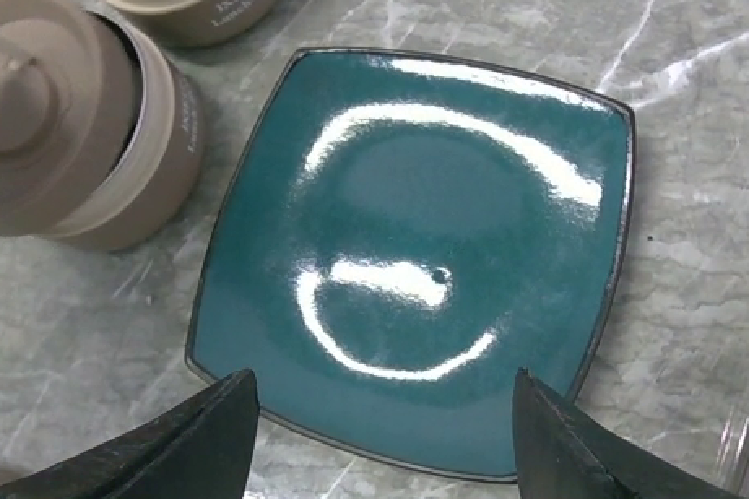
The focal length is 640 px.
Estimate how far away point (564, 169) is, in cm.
27.9
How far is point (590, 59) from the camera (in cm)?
30.6
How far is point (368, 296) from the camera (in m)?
0.293
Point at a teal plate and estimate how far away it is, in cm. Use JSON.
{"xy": [418, 239], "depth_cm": 29.4}
